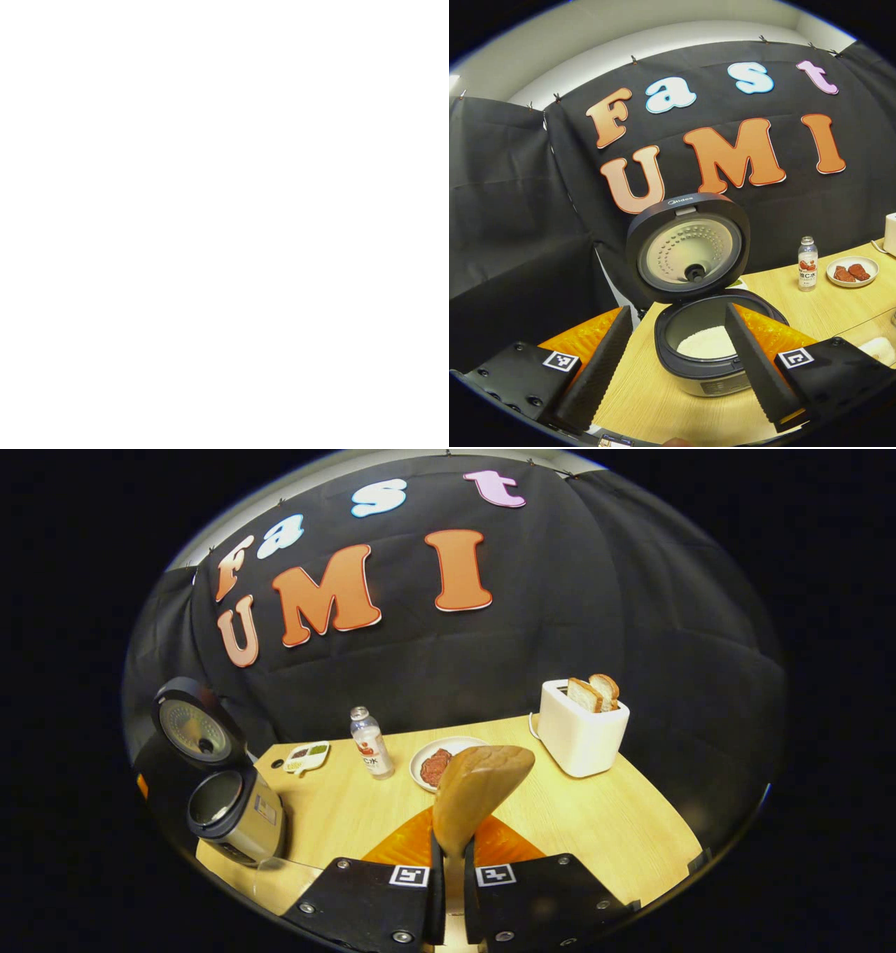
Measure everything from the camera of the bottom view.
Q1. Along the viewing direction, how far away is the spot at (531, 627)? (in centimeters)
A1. It's roughly 57.2 centimeters from the lens.

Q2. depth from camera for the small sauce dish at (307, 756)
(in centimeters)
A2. 57.7 centimeters from the camera.

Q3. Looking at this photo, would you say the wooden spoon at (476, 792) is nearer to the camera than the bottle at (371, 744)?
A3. Yes.

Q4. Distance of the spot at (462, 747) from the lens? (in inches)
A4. Depth: 20.9 inches.

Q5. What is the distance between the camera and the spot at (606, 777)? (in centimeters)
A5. Its depth is about 36.2 centimeters.

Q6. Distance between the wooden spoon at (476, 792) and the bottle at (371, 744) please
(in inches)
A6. Approximately 16.0 inches.

